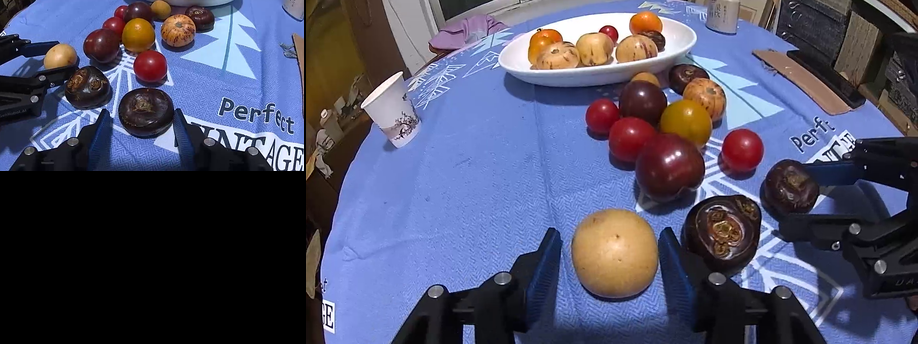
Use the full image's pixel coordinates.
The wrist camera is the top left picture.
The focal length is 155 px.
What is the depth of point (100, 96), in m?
0.13
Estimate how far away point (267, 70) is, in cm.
13.7
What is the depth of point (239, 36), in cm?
17.9
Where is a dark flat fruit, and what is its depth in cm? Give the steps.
Location: (146, 111)
Opposite edges: (118, 116), (174, 109)
Size in pixels = sqrt((174 - 118)^2 + (116 - 109)^2) = 56 px
Actual size: about 4.3 cm
Depth = focal length * actual size / size in pixels = 155 * 4.3 / 56 = 11.9 cm
